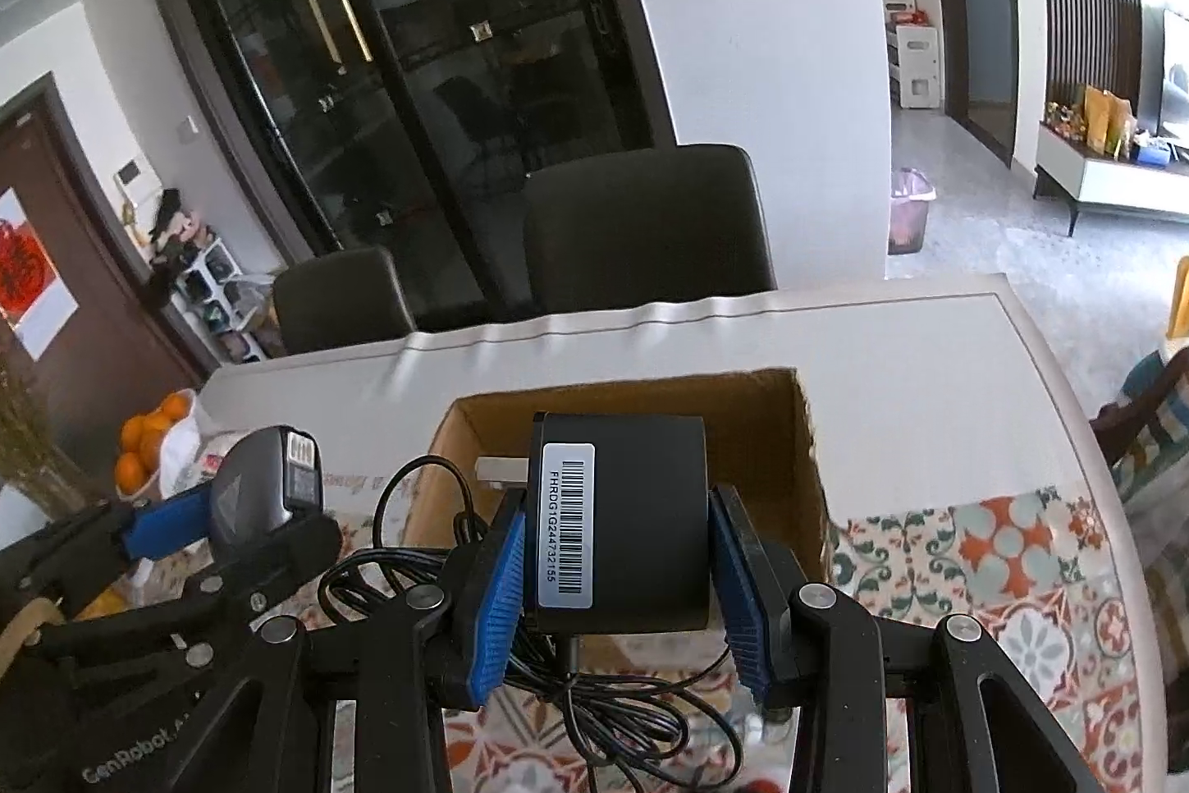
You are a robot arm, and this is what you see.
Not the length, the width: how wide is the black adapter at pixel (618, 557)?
3.9 centimeters
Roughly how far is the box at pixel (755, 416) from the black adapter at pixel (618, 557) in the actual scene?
22.2 centimeters
